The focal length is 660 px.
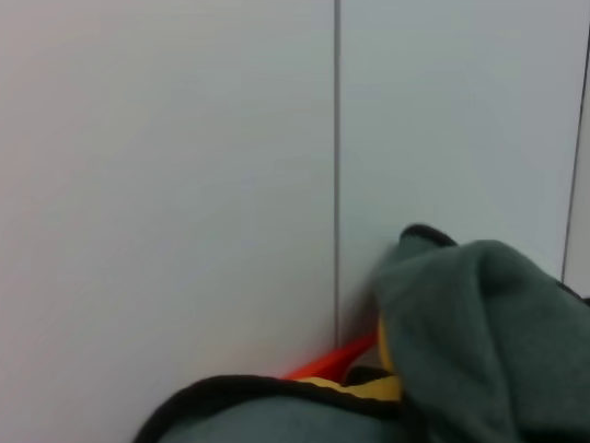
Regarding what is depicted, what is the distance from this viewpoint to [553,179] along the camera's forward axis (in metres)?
0.586

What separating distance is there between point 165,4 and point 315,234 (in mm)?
139

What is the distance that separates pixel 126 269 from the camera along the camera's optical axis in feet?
0.828

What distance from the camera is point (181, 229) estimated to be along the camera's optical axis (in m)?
0.266

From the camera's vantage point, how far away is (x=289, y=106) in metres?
0.298

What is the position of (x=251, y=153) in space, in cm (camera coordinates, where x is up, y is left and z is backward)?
(2.9, 1.9, -28.4)

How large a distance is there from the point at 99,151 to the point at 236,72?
6.8cm

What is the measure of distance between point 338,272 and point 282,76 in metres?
0.117

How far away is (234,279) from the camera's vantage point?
29.5cm

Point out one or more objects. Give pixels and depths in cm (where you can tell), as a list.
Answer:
- panelled wall (178, 156): 25.6 cm
- towel (508, 342)

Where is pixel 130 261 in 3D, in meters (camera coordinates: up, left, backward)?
(-0.015, 0.062, -0.253)

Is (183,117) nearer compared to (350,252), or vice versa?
(183,117)

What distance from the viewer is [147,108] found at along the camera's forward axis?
241 mm

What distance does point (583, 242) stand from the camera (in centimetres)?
63.6

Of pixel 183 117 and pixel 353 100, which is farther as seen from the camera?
pixel 353 100

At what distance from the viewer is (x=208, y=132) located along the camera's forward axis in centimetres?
26.4

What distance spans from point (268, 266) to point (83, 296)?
0.303 feet
